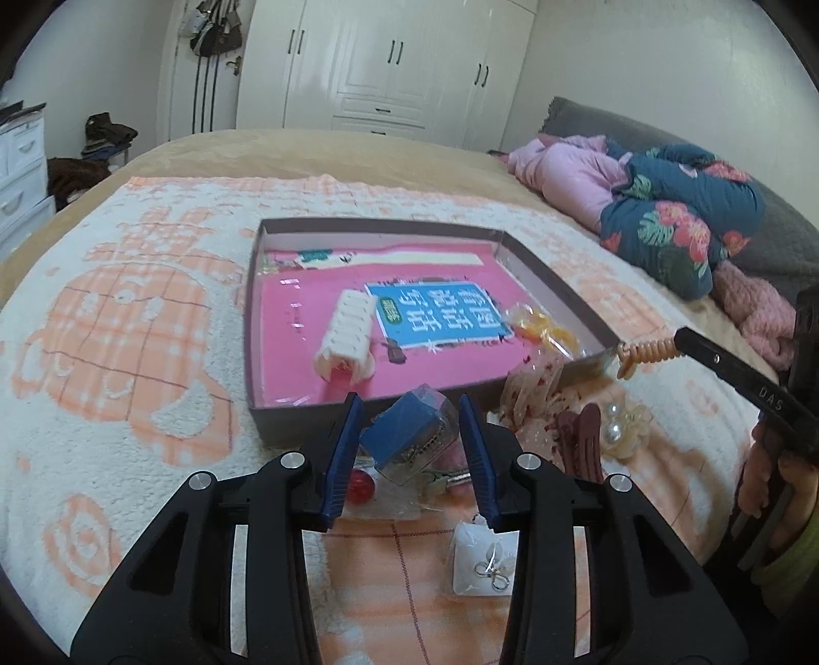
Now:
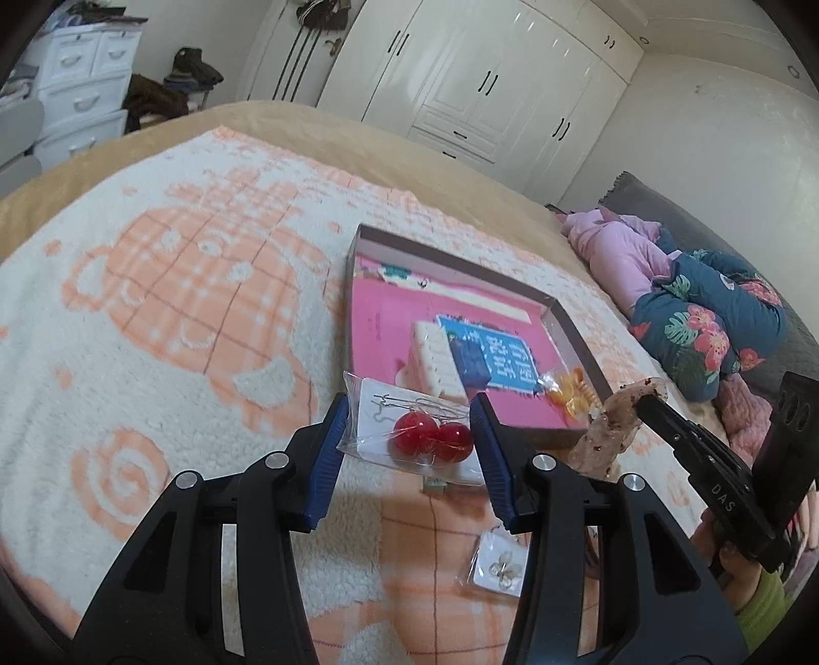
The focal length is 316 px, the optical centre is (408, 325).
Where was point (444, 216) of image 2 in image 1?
[368, 186]
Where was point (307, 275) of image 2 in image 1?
[217, 290]
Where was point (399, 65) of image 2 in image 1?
[303, 63]
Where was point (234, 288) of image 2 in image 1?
[147, 327]
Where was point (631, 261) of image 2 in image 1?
[584, 177]
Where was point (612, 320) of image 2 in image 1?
[580, 240]
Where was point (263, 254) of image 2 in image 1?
[173, 284]
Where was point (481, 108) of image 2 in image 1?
[396, 78]
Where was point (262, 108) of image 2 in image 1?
[173, 147]
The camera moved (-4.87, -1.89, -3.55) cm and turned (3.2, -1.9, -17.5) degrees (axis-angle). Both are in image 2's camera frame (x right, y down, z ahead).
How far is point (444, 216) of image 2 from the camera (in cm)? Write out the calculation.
Match in image 1: (368, 186)
Lens distortion: too large to triangulate
Depth by eye ≈ 57.2 cm
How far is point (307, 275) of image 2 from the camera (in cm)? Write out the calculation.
Match in image 1: (217, 290)
Lens distortion: too large to triangulate
Depth by eye ≈ 28.0 cm
